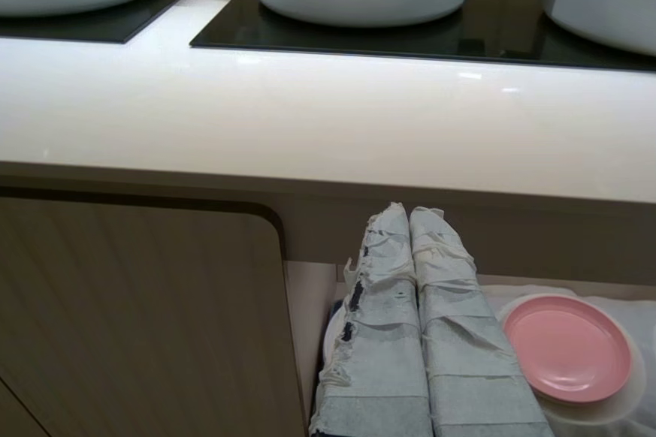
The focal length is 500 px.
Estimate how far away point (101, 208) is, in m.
0.448
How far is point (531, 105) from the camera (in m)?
0.529
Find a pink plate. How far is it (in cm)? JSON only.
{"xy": [568, 340], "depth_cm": 81.5}
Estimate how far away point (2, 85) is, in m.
0.531
